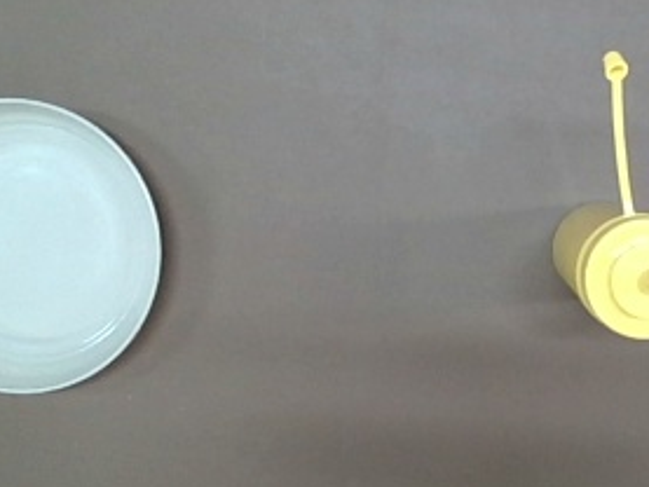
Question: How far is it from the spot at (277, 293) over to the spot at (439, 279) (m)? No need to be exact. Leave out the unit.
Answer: 0.11

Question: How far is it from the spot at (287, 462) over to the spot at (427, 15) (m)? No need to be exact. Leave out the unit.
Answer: 0.32

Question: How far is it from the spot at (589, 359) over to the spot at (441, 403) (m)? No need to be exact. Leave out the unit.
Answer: 0.11

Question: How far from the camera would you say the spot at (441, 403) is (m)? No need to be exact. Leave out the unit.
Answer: 0.62

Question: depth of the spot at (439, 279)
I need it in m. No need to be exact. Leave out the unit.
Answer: 0.61

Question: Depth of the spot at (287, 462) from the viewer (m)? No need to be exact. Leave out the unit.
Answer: 0.64

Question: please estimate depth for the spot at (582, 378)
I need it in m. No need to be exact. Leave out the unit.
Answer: 0.61

